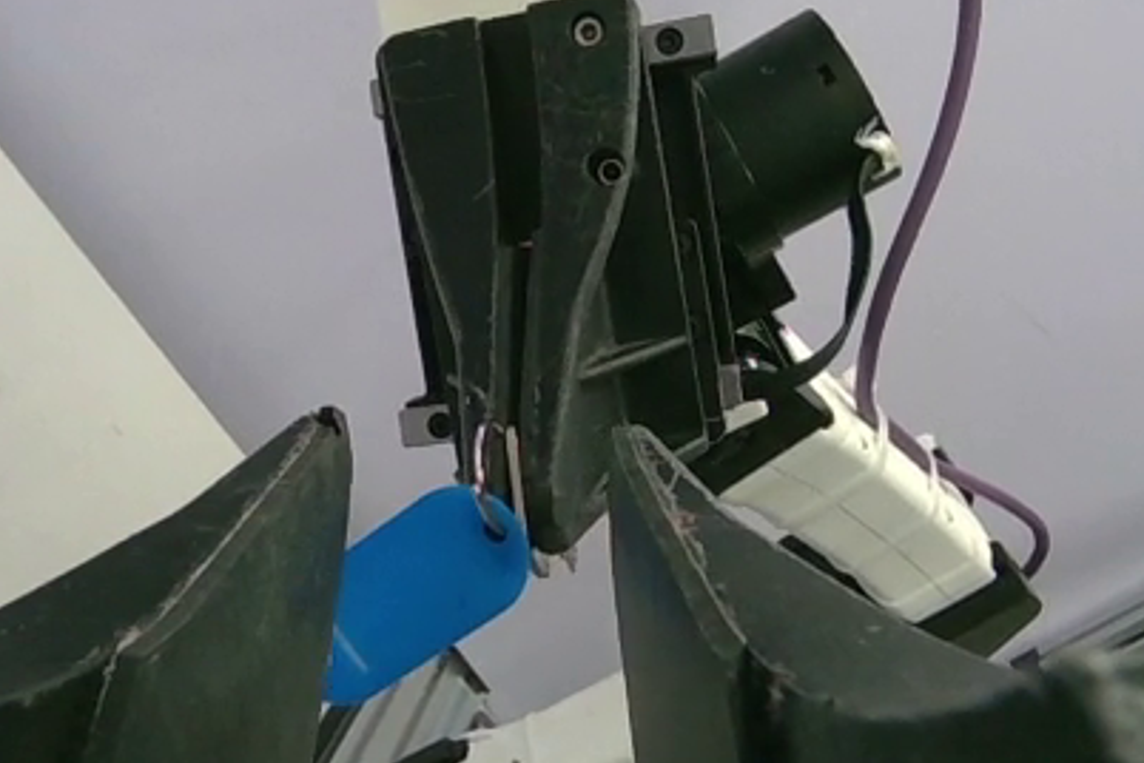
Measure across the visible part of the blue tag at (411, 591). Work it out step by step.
True size: about 2.0 cm
Endpoints: (372, 533), (448, 647)
Size in pixels = sqrt((448 - 372)^2 + (647 - 533)^2) = 137 px
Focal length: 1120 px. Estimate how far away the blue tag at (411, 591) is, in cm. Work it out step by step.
Distance from the camera = focal length * true size / size in pixels = 1120 * 2.0 / 137 = 16.4 cm
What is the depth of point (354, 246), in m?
0.902
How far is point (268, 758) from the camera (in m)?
0.107
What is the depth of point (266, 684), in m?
0.105
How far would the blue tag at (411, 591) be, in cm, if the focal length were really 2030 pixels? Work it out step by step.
Distance from the camera = focal length * true size / size in pixels = 2030 * 2.0 / 137 = 29.6 cm
